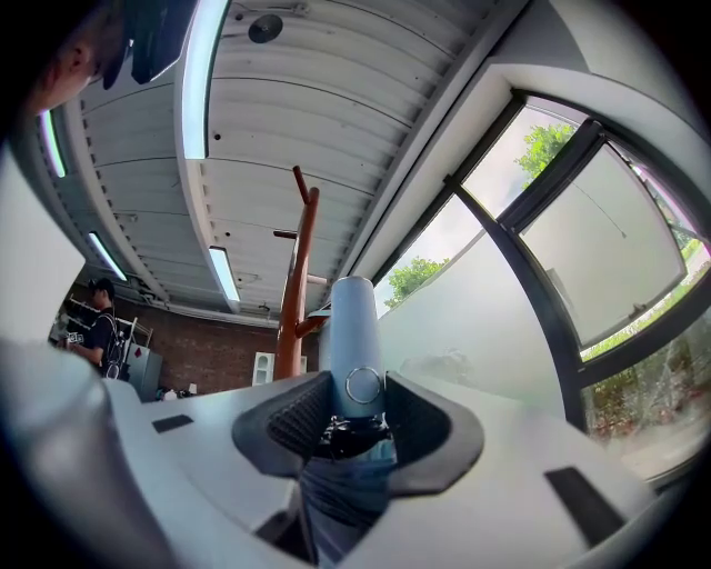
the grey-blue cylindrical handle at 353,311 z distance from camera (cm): 10.7
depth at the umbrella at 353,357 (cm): 9.7
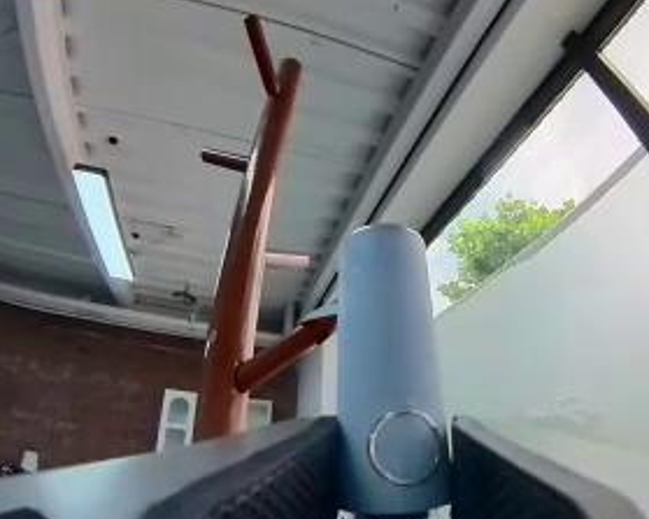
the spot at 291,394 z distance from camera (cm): 383.3
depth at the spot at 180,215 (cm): 272.8
